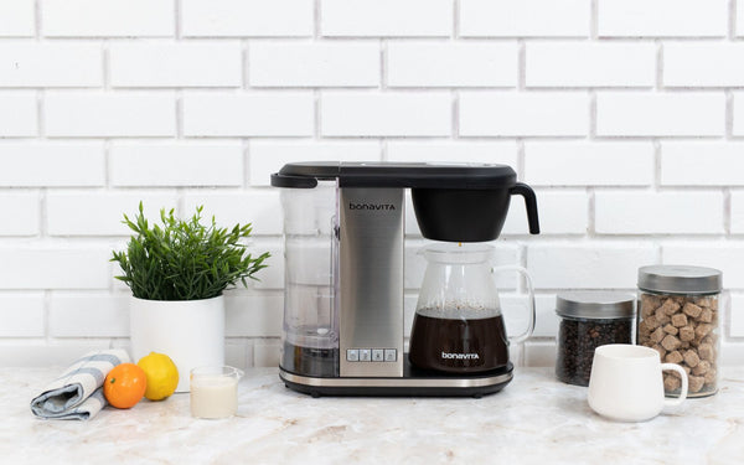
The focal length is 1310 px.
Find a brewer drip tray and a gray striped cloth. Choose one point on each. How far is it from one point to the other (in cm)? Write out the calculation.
Brewer drip tray: pixel (403, 383), depth ≈ 173.1 cm
Gray striped cloth: pixel (78, 387), depth ≈ 166.8 cm
Offset in the image plane ≈ 41.4 cm
Depth offset = 173.1 - 166.8 = 6.3 cm
Distance = sqrt(offset in the image plane^2 + depth offset^2) = sqrt(41.4^2 + 6.3^2) = 41.9 cm
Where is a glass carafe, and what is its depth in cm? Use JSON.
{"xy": [463, 311], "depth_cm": 174.9}
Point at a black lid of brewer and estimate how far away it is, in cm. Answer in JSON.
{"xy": [396, 176], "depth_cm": 169.2}
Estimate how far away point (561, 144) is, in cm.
190.8
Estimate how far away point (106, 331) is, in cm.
192.9
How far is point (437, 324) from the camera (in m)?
1.739
